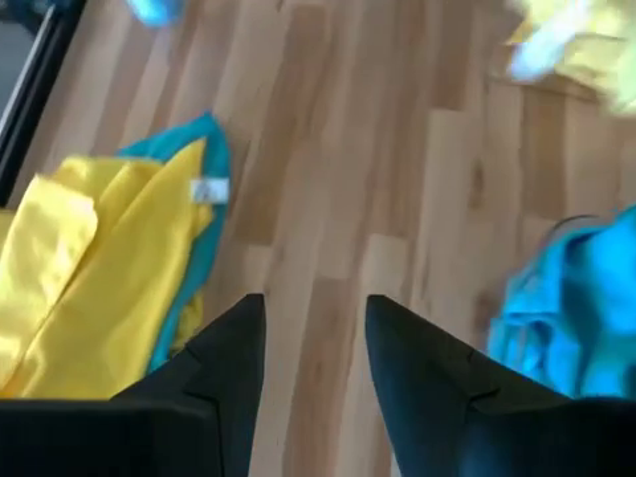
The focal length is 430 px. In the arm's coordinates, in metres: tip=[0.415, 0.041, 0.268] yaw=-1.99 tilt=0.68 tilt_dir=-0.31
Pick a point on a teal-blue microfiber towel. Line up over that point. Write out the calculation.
Teal-blue microfiber towel: pixel (598, 323)
Going straight down, the gripper lands at: (323, 368)
Offset right in the image ≈ 0.185 m
Offset up in the image ≈ 0.023 m
Image right, in the arm's axes = (cos(yaw), sin(yaw)) = (cos(-1.99), sin(-1.99)) = (-0.407, -0.913)
Image up, in the arm's axes = (-sin(yaw), cos(yaw)) = (0.913, -0.407)
Move = offset right × image right + offset up × image up = 0.185 × (-0.407, -0.913) + 0.023 × (0.913, -0.407) = (-0.054, -0.178) m
Target = tip + move = (0.415, 0.041) + (-0.054, -0.178) = (0.361, -0.137) m
Length of the move = √((-0.054)² + (-0.178)²) = 0.186 m
Lined up to begin with (within 0.02 m)? 0.186 ≥ 0.02, so no
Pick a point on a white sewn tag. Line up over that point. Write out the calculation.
White sewn tag: pixel (208, 190)
Going straight down, the gripper lands at: (323, 368)
Offset right in the image ≈ -0.097 m
Offset up in the image ≈ 0.153 m
Image right, in the arm's axes = (cos(yaw), sin(yaw)) = (cos(-1.99), sin(-1.99)) = (-0.407, -0.913)
Image up, in the arm's axes = (-sin(yaw), cos(yaw)) = (0.913, -0.407)
Move = offset right × image right + offset up × image up = -0.097 × (-0.407, -0.913) + 0.153 × (0.913, -0.407) = (0.179, 0.026) m
Target = tip + move = (0.415, 0.041) + (0.179, 0.026) = (0.594, 0.067) m
Length of the move = √(0.179² + 0.026²) = 0.181 m
Lined up to begin with (within 0.02 m)? 0.181 ≥ 0.02, so no
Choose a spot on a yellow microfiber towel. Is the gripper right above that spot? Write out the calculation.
Yellow microfiber towel: pixel (85, 253)
Going straight down, the gripper lands at: (323, 368)
Offset right in the image ≈ -0.192 m
Offset up in the image ≈ 0.090 m
Image right, in the arm's axes = (cos(yaw), sin(yaw)) = (cos(-1.99), sin(-1.99)) = (-0.407, -0.913)
Image up, in the arm's axes = (-sin(yaw), cos(yaw)) = (0.913, -0.407)
Move = offset right × image right + offset up × image up = -0.192 × (-0.407, -0.913) + 0.090 × (0.913, -0.407) = (0.160, 0.139) m
Target = tip + move = (0.415, 0.041) + (0.160, 0.139) = (0.575, 0.180) m
Length of the move = √(0.160² + 0.139²) = 0.212 m
Lined up (within 0.02 m)? 0.212 ≥ 0.02, so no
